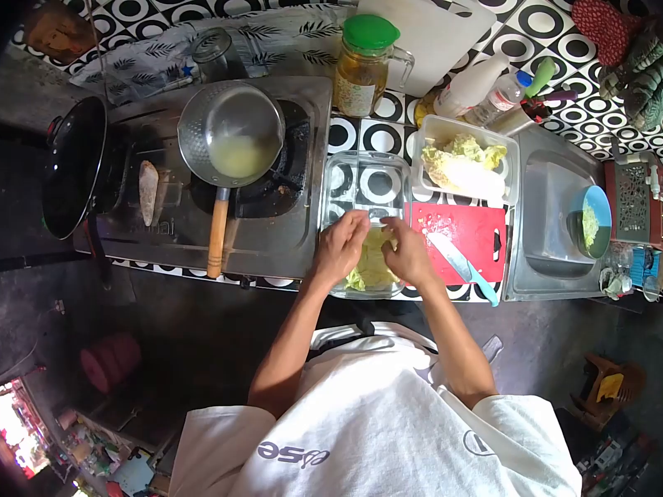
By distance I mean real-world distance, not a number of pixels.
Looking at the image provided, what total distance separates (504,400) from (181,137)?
24.55 inches

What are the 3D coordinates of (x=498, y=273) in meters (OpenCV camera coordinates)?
(0.415, 0.063, 0.535)

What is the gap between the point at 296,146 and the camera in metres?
0.41

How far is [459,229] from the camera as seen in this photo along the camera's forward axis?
52.6 centimetres

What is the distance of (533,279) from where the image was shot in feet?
1.78

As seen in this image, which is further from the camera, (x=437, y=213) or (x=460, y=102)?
(x=437, y=213)

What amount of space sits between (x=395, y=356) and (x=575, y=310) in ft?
7.17

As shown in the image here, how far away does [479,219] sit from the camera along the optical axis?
20.73 inches

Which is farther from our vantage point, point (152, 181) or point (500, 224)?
point (500, 224)

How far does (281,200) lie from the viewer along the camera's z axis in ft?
1.35

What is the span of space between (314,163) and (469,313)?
1.42 metres

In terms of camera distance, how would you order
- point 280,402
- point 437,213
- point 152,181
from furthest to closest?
point 437,213 > point 152,181 > point 280,402

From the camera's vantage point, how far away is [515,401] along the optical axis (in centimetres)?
24.6

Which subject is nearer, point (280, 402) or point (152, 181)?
point (280, 402)

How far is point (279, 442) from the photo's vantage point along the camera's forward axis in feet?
0.68

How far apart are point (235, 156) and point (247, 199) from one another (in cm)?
7.9

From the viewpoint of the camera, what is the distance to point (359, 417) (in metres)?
0.26

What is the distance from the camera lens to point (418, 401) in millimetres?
276

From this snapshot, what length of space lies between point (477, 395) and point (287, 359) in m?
0.30

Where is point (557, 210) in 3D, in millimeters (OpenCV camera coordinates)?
(617, -105, 488)

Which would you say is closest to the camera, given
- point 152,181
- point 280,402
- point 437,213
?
point 280,402

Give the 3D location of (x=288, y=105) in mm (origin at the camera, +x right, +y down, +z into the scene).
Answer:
(-79, -252, 395)

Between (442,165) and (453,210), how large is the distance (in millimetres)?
166
